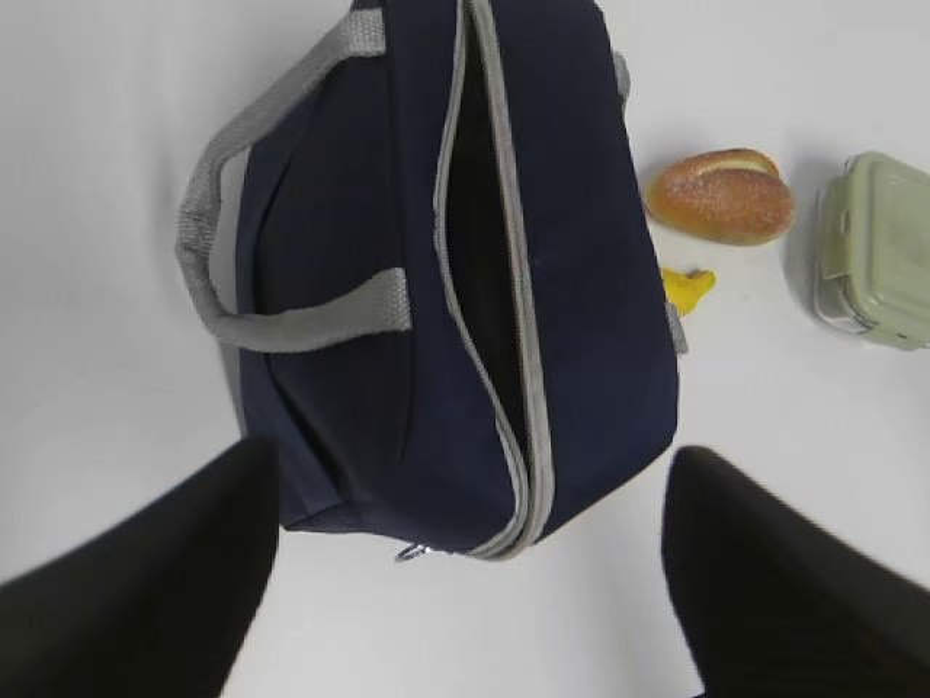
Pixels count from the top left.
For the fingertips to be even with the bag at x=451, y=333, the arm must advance 0.090 m.
